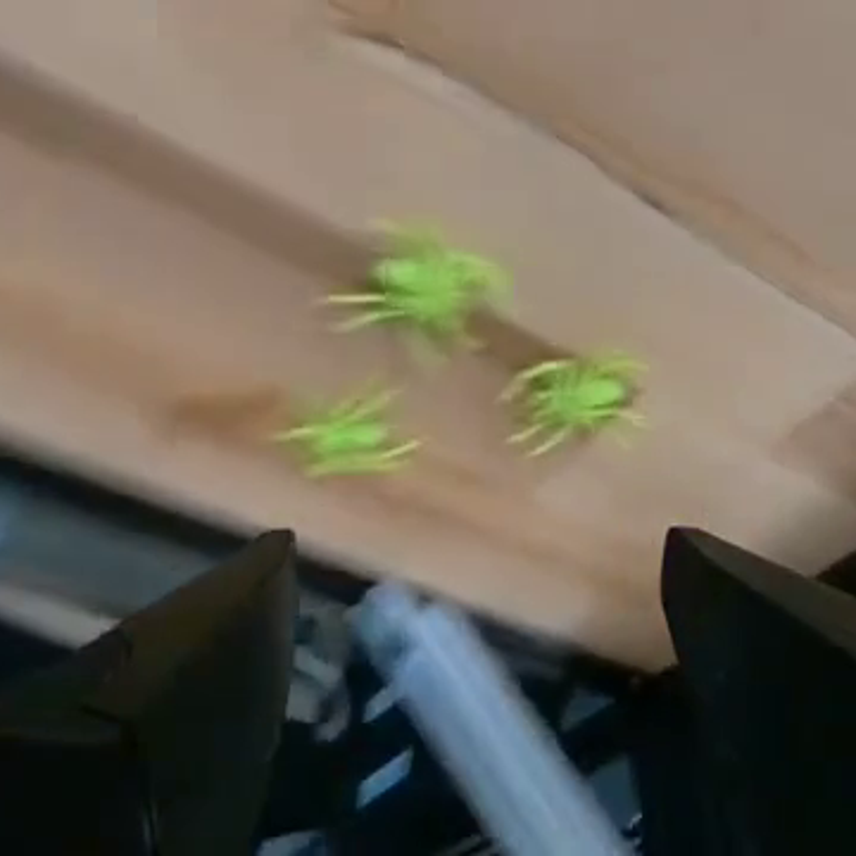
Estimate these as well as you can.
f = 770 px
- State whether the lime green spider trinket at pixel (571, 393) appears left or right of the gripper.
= right
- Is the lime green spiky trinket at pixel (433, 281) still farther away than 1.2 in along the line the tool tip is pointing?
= Yes
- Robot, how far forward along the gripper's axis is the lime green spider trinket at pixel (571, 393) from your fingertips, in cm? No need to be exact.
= 7
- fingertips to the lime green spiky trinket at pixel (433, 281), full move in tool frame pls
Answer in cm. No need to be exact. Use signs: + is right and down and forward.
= -1, -3, 6
